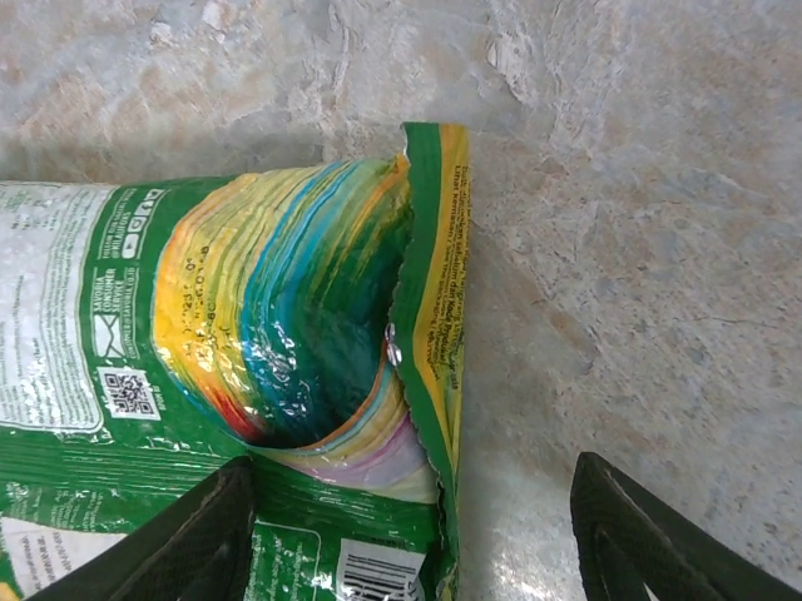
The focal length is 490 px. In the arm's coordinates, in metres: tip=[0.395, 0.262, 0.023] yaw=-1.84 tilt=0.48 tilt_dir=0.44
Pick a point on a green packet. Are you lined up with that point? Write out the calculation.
Green packet: pixel (188, 351)
Spot straight below the gripper: (416, 480)
Error right in the picture: about -0.035 m
Error up in the picture: about 0.027 m
Picture right, in the arm's axes = (cos(yaw), sin(yaw)) = (cos(-1.84), sin(-1.84)) = (-0.266, -0.964)
Picture up, in the arm's axes = (-sin(yaw), cos(yaw)) = (0.964, -0.266)
Move = error right * picture right + error up * picture up = -0.035 * (-0.266, -0.964) + 0.027 * (0.964, -0.266) = (0.035, 0.027) m
Target = tip + move = (0.395, 0.262) + (0.035, 0.027) = (0.430, 0.289) m
Length of the move = sqrt(0.035^2 + 0.027^2) = 0.044 m
Lined up (within 0.02 m)? 0.044 >= 0.02, so no
